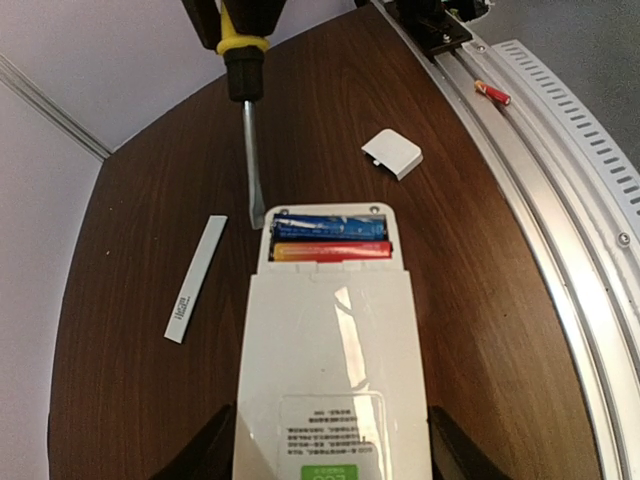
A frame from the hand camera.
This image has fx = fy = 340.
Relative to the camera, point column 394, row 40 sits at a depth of 408 millimetres.
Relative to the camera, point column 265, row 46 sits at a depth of 103 millimetres.
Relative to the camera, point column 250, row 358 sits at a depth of 95 millimetres.
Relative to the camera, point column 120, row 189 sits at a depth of 556 millimetres.
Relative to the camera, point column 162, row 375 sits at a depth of 315 millimetres.
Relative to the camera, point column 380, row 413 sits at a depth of 84 millimetres.
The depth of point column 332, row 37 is 479 millimetres.
